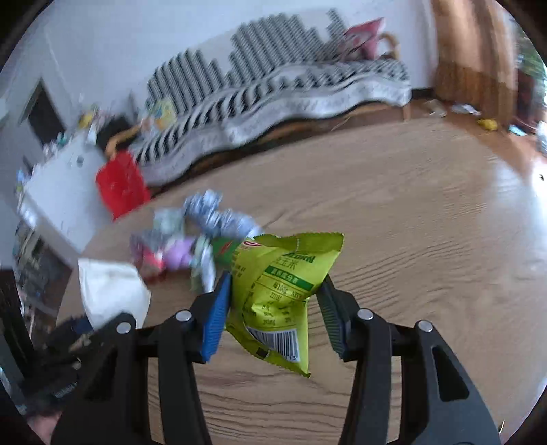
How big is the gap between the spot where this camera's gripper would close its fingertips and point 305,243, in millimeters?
32

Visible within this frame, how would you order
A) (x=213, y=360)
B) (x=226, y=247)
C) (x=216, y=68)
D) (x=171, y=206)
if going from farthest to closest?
(x=216, y=68), (x=171, y=206), (x=226, y=247), (x=213, y=360)

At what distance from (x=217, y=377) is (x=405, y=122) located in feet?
1.778

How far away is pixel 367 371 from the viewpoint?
1.88 inches

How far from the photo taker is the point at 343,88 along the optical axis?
29.01 inches

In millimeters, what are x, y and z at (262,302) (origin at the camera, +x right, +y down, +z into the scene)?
(-6, 38, 99)

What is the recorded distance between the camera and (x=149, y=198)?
3.048 ft

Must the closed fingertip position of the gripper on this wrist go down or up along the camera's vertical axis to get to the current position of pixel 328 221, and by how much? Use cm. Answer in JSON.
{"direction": "up", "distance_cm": 4.1}

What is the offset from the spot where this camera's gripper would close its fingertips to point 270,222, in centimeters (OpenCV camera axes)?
(-0.7, -4.0, 16.1)

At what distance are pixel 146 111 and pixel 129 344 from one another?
164.2 cm

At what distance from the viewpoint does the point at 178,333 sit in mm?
65

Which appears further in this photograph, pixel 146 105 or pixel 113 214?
pixel 146 105

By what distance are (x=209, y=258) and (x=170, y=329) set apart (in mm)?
190

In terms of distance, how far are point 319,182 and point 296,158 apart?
9.5cm

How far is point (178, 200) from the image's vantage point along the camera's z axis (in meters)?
0.434

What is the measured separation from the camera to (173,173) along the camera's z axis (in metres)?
0.953

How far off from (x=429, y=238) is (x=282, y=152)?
31.7 centimetres

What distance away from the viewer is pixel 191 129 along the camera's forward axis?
849mm

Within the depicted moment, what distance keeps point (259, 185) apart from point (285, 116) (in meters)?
0.617

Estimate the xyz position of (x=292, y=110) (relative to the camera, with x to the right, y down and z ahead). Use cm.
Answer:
(7.6, -48.9, 80.4)

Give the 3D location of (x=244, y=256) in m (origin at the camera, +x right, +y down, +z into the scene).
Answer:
(-0.018, 0.018, 0.120)

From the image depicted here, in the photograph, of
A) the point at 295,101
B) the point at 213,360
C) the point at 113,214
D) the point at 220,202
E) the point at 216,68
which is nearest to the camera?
the point at 213,360

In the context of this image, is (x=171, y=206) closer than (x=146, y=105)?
Yes

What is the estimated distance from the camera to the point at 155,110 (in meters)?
1.136

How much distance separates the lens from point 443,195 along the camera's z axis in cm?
21.4

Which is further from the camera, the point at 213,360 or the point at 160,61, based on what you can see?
the point at 160,61

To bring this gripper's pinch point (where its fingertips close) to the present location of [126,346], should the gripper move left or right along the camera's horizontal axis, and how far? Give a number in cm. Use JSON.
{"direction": "left", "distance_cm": 5.5}
